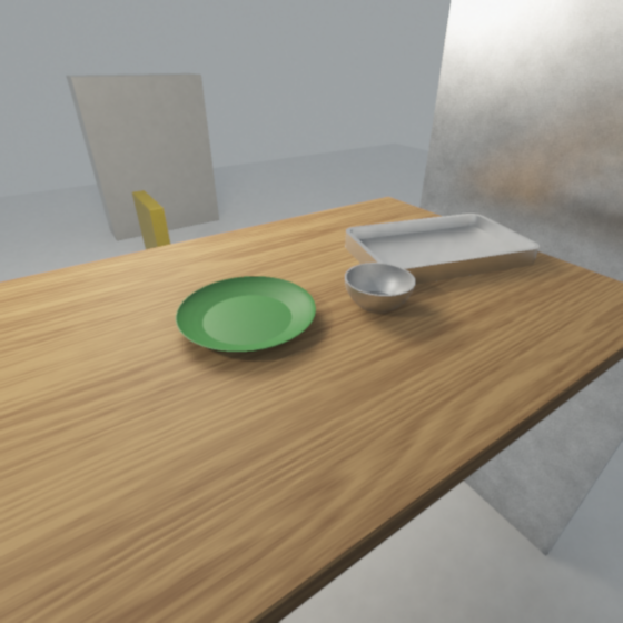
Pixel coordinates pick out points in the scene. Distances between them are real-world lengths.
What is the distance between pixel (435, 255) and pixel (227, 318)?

38.5 cm.

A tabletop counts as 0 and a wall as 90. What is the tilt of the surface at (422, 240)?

0 deg.

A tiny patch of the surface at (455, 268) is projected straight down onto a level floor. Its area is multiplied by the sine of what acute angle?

0 deg.

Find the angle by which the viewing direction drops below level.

33 deg.

